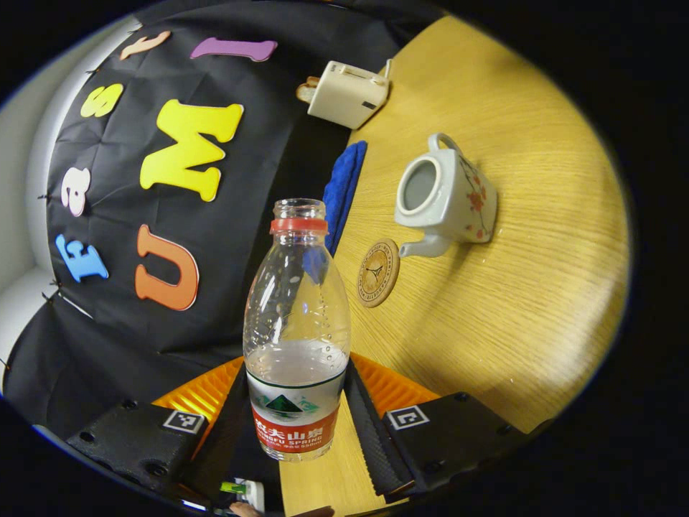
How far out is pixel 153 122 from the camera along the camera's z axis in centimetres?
38.9

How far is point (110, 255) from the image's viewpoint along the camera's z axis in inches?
19.50

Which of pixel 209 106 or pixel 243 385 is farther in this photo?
pixel 209 106

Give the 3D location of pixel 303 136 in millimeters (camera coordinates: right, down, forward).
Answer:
(-96, -381, 537)

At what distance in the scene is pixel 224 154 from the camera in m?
0.49

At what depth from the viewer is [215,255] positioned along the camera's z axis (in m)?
0.58

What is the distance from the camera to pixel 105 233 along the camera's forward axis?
467mm

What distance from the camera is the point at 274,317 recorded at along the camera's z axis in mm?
94

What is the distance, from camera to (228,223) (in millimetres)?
558

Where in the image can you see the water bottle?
(296, 330)

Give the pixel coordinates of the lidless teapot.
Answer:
[446, 197]

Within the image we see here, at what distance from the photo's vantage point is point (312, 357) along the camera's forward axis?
0.314ft

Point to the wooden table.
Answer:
(522,301)

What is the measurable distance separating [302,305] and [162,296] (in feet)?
2.51

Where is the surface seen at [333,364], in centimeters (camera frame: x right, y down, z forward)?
(-0.3, 5.9, 10.1)

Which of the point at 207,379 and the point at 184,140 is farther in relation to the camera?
the point at 184,140

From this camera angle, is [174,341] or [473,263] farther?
[174,341]

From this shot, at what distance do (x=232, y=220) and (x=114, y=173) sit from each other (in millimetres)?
514

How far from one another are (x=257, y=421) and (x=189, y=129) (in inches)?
29.26

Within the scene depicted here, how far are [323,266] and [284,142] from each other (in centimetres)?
57.2
